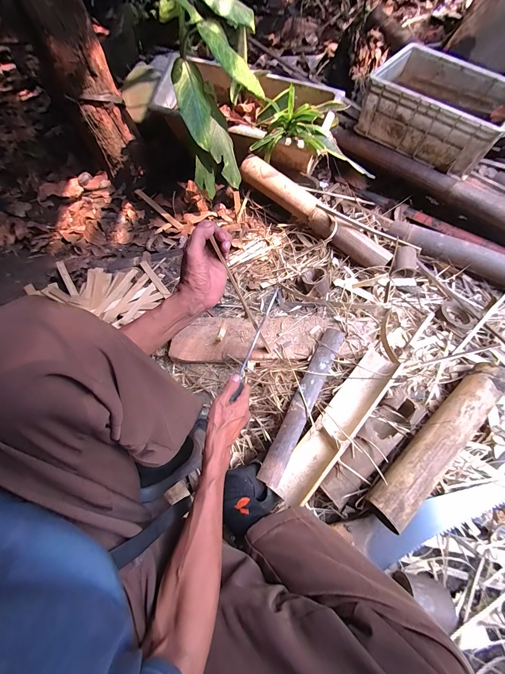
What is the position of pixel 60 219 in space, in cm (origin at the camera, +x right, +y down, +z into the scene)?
(-79.5, -48.7, 111.4)

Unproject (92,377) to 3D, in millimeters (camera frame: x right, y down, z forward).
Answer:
(-123, 31, 207)

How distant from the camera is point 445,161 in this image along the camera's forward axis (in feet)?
2.676

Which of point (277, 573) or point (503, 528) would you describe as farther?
point (503, 528)

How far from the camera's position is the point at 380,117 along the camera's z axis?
847 millimetres

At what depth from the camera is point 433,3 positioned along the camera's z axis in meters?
1.131

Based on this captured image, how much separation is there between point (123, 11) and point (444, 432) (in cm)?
202.2

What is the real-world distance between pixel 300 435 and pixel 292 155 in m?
0.883

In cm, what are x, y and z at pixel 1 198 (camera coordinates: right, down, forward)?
(-116.4, -64.2, 124.6)

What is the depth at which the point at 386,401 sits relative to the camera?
61.4cm

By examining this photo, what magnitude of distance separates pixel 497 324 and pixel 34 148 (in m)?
2.131

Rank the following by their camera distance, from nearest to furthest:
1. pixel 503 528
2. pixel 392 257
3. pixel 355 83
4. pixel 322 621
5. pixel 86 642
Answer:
pixel 86 642 → pixel 322 621 → pixel 503 528 → pixel 392 257 → pixel 355 83

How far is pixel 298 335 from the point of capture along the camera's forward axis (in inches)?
28.26

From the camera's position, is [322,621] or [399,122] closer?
[322,621]

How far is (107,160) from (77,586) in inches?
53.67

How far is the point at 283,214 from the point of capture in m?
0.946

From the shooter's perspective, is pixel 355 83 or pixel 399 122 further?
pixel 355 83

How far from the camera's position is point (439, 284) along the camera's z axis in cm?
79.6

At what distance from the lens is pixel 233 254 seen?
924 millimetres

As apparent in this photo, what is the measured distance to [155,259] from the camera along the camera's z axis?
3.050ft

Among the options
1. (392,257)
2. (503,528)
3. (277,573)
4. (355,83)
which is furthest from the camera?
(355,83)

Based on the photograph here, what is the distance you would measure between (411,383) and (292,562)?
0.495 m

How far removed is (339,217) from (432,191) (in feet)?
1.066
